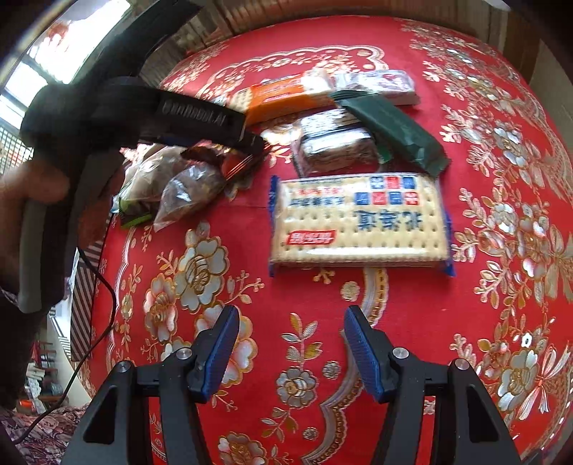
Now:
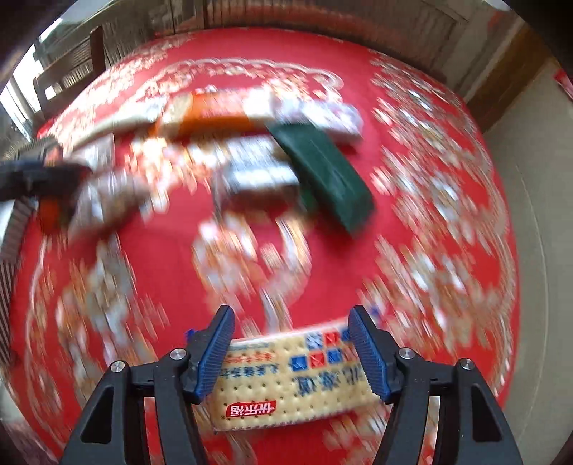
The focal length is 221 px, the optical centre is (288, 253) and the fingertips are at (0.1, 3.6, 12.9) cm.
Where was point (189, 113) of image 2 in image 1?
[252, 102]
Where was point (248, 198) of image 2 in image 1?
[328, 159]
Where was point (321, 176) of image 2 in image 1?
[392, 129]
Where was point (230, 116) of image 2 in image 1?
[292, 97]
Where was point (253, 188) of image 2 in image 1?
[330, 147]
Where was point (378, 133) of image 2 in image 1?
[431, 91]
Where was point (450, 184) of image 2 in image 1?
[511, 131]
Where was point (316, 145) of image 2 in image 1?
[379, 106]
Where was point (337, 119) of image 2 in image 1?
[391, 82]
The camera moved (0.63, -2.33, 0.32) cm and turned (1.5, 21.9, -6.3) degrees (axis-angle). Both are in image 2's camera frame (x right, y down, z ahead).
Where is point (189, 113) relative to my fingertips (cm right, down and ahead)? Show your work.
Same point in image 1: (252, 102)
Lens distortion: large, but it has little effect on this depth
Corrected for the turn = (252, 102) rotated by (-1.5, -21.9, 6.3) degrees = (176, 83)
Disparity in y = 83 − 113 = -30 px
Pixels from centre = 83 − 253 = -170 px
Depth = (focal length × move down − pixels from centre × move ahead) ÷ disparity = (221 × (-2.33) − (-170) × 0.32) ÷ (-30) = (-514.93 − (-54.4)) ÷ (-30) = -460.53 ÷ (-30) = 15.4 cm
Right of the camera ≈ -8.9 cm
Down from the camera ≈ -12.7 cm
From the fingertips = (right, down, depth) − fingertips = (-8.9, -12.7, 15.4) − (0.1, 3.6, 12.9) = (-9.0, -16.3, 2.5) cm
If I closed now, would that point be between the fingertips? no
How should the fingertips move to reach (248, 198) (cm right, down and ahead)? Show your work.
Same point in image 1: (328, 159)
Lens distortion: too large to triangulate
Depth ≈ 14.3 cm
Right of the camera ≈ -2.7 cm
Down from the camera ≈ -3.7 cm
From the fingertips = (right, down, depth) − fingertips = (-2.7, -3.7, 14.3) − (0.1, 3.6, 12.9) = (-2.8, -7.3, 1.4) cm
If I closed now, would that point be between the fingertips? no
